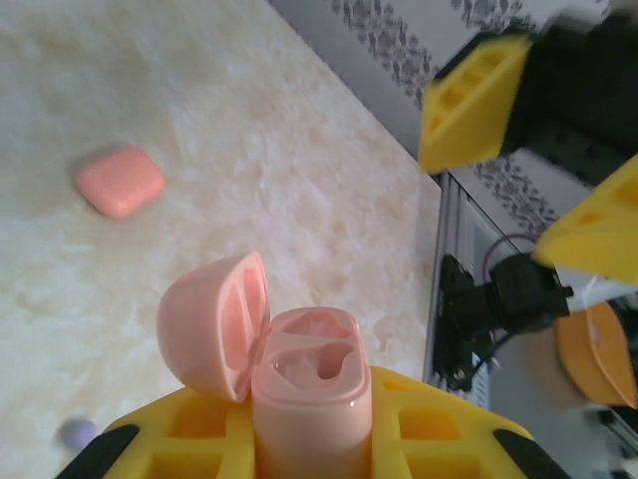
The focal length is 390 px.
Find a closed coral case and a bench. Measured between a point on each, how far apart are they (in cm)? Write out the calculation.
Closed coral case: at (120, 182), depth ≈ 28.4 cm
Bench: at (299, 180), depth ≈ 45.2 cm
Offset in the image plane ≈ 12.9 cm
Depth offset = 45.2 − 28.4 = 16.8 cm
Total distance = √(offset in the image plane² + depth offset²) = √(12.9² + 16.8²) = 21.2 cm
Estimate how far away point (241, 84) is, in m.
0.45
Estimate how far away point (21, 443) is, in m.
0.21
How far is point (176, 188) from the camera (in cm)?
33.9
